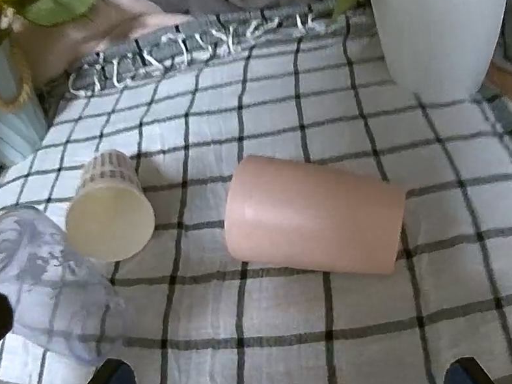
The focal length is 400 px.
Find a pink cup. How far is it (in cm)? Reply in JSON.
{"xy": [299, 215], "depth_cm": 23.7}
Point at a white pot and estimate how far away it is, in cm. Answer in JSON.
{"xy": [436, 10], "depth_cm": 27.9}
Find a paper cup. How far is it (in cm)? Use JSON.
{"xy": [111, 221], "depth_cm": 29.4}
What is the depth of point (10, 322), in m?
0.139
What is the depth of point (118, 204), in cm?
28.7
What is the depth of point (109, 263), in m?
0.322
